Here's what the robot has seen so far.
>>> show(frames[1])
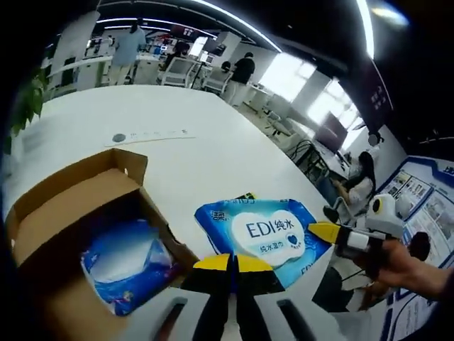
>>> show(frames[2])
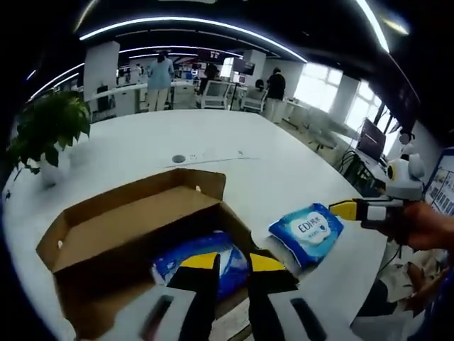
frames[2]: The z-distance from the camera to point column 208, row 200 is 217 millimetres.
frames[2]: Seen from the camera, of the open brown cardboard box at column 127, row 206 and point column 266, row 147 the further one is point column 266, row 147.
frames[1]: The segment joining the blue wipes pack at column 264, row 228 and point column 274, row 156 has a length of 531 millimetres.
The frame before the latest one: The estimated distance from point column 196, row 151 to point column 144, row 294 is 366 millimetres.
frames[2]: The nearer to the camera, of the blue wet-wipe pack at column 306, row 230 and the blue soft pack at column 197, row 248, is the blue soft pack.
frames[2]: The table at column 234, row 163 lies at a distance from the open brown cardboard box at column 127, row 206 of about 318 millimetres.
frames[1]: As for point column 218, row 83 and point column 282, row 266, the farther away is point column 218, row 83.
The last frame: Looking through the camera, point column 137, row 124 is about 567 millimetres away.
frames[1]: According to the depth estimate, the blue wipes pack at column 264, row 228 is 151 millimetres from the camera.
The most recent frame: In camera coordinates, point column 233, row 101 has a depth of 3296 millimetres.
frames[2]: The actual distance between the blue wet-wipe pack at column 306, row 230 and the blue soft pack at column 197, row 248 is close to 206 millimetres.
